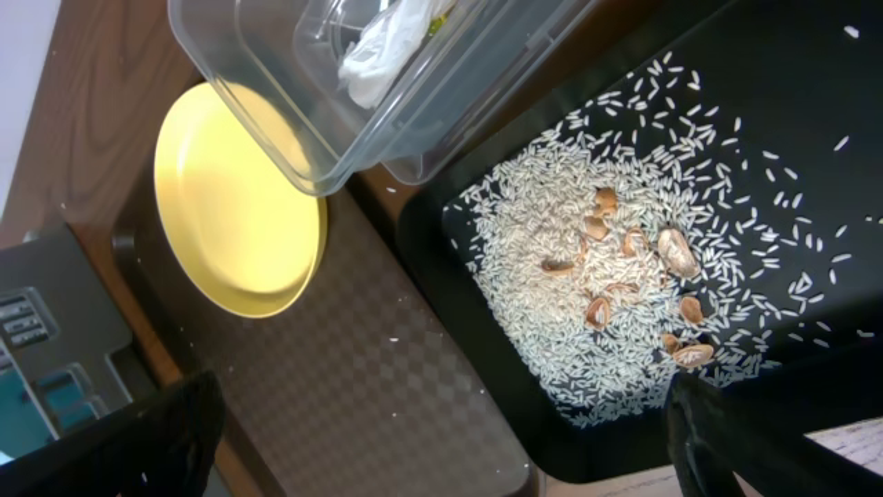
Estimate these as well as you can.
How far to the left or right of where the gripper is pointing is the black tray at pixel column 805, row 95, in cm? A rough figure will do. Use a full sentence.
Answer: The lateral move that lines the hand up with the black tray at pixel column 805, row 95 is 16cm right.
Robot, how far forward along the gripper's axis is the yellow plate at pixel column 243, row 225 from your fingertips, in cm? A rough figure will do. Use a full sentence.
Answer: Along where the gripper points, the separation between its tips and the yellow plate at pixel column 243, row 225 is 27cm.
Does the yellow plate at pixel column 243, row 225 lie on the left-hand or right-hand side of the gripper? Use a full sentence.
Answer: The side of the gripper that the yellow plate at pixel column 243, row 225 is on is the left.
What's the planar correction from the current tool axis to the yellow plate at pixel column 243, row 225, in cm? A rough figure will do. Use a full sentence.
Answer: The in-plane displacement from the gripper axis to the yellow plate at pixel column 243, row 225 amounts to 16cm left and 7cm down.
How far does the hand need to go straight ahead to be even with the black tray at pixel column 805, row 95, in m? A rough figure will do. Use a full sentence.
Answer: Along where the gripper points, the separation between its tips and the black tray at pixel column 805, row 95 is 0.13m.
